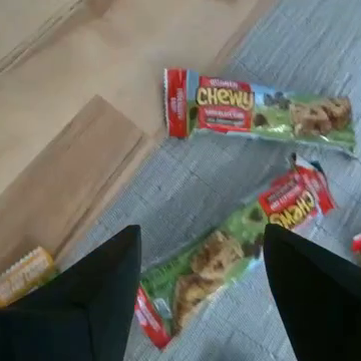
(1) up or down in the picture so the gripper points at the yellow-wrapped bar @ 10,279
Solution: down
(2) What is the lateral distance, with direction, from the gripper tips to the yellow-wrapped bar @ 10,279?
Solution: 90 mm to the left
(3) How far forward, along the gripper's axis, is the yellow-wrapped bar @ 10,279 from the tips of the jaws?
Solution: 37 mm
